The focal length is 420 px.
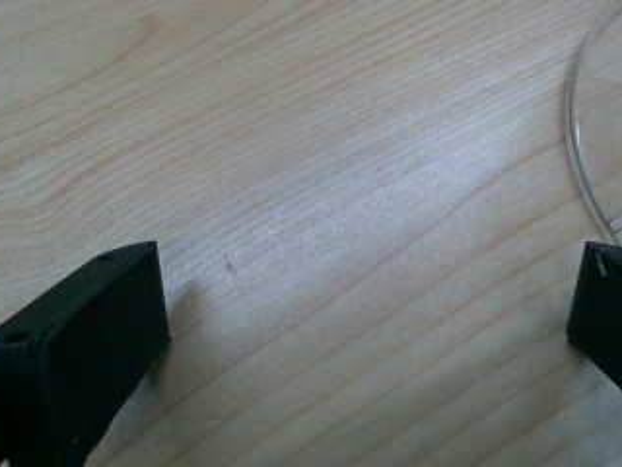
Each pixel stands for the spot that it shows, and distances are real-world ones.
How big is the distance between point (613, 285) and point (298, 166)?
0.244ft

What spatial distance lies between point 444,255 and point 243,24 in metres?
0.09

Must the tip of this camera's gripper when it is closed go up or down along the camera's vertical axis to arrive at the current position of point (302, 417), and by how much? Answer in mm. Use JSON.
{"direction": "down", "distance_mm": 32}

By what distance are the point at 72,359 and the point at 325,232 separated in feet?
0.20

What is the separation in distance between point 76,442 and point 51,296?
2.2cm

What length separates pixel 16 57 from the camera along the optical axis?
0.13 meters

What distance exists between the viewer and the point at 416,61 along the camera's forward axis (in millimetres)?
124

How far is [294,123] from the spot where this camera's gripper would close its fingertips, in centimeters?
4.2

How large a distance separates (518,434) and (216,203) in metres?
0.09

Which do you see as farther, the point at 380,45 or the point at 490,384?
the point at 380,45

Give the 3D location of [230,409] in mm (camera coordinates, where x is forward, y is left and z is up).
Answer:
(91, 17, -38)

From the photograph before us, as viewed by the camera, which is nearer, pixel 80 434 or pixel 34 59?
pixel 80 434

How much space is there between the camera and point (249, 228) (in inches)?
4.19

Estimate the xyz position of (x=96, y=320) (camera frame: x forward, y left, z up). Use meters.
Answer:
(0.065, 0.033, -0.013)

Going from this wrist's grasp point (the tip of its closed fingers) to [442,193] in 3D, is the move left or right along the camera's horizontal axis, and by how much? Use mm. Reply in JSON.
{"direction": "right", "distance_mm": 21}

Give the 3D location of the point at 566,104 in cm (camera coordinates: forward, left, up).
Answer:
(11.7, -7.3, 3.7)

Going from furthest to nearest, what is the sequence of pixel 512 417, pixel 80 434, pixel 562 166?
pixel 562 166 → pixel 512 417 → pixel 80 434

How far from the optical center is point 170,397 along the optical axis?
9.2cm

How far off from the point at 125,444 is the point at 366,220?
73 millimetres

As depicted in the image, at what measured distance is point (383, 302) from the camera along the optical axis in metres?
0.10

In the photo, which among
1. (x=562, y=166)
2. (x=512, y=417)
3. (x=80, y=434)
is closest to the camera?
(x=80, y=434)

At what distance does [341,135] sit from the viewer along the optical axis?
4.55 inches

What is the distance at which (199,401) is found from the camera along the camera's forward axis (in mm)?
92

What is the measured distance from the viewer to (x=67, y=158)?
115 millimetres

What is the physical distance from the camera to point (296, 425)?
0.09m

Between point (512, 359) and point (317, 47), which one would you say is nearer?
point (512, 359)

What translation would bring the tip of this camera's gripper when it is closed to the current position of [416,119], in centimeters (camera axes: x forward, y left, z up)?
(0.4, -1.7, 3.9)
